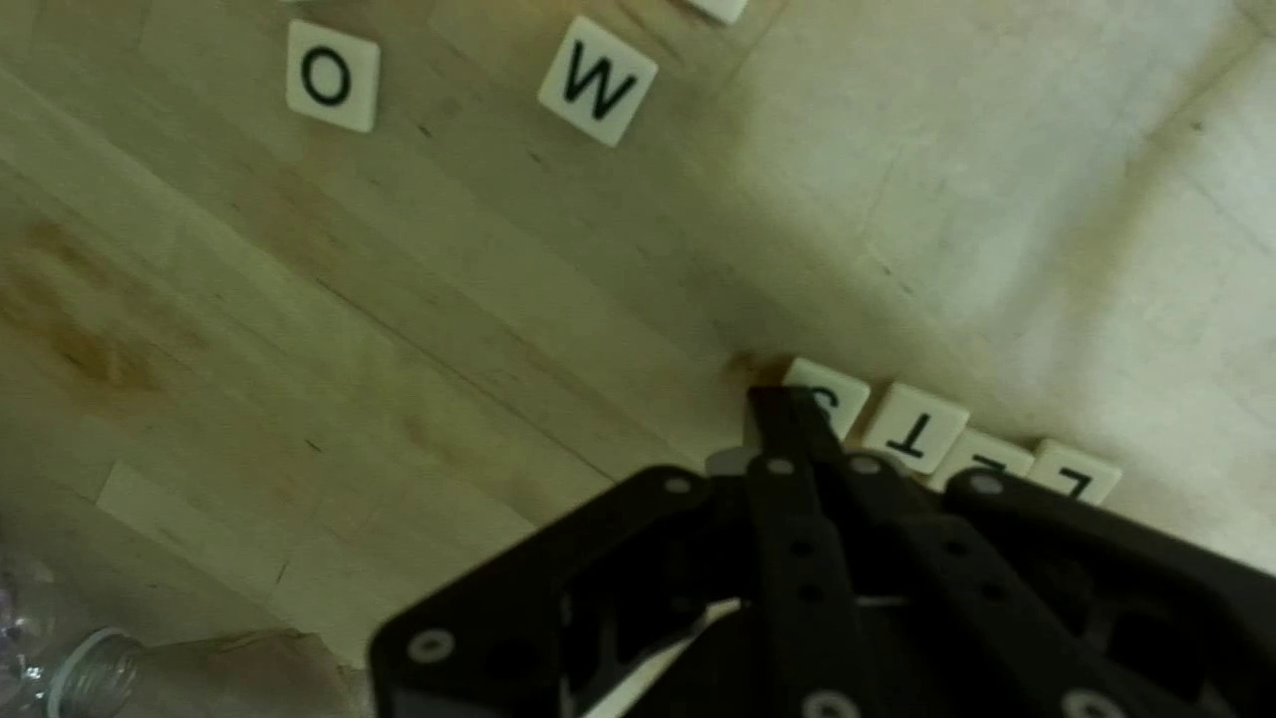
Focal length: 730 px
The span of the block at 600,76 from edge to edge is 1.9 centimetres.
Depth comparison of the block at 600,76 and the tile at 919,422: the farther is the tile.
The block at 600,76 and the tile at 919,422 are 10.4 centimetres apart.
